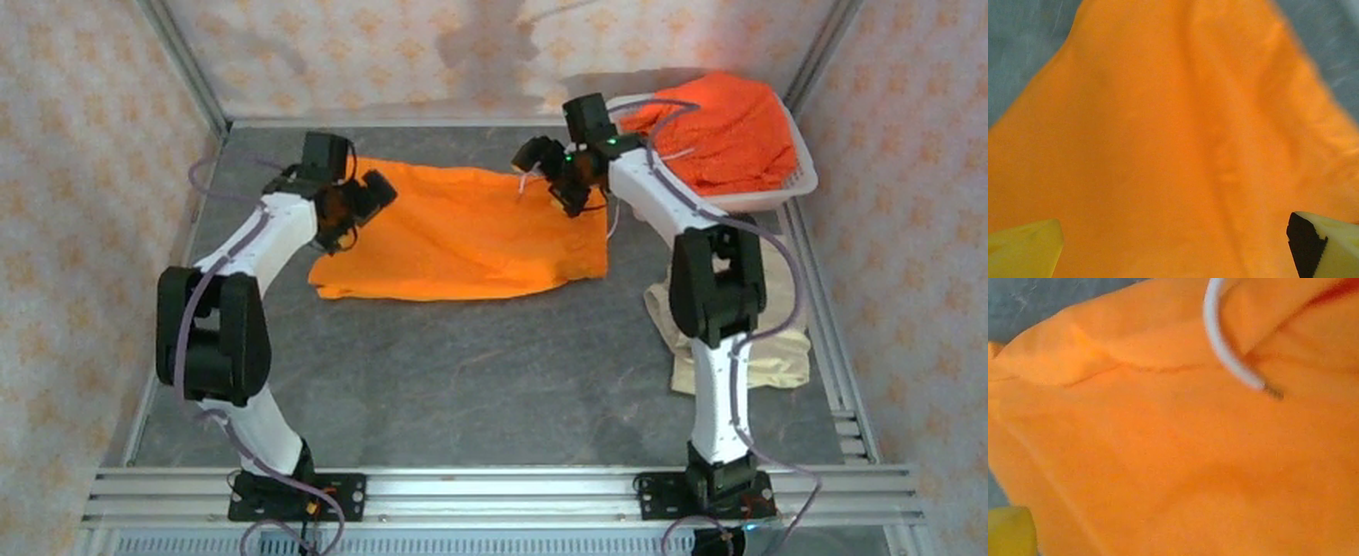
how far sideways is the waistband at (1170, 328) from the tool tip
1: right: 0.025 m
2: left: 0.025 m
2
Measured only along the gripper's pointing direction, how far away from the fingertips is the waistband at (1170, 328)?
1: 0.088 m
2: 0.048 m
1
